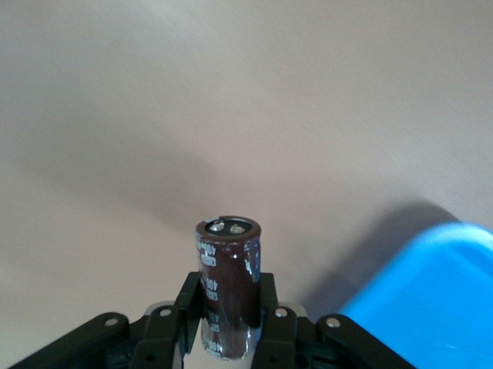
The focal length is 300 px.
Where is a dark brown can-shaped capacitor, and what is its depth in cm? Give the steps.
Location: (227, 285)
Edge pixels: (202, 288), (259, 288)
Span in pixels = 259 - 202 = 57 px
True span ≈ 2.6 cm
Depth = focal length · true span / span in pixels = 300 · 2.6 / 57 = 13.7 cm
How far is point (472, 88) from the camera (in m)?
0.201
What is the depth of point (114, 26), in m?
0.215
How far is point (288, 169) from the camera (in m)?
0.227
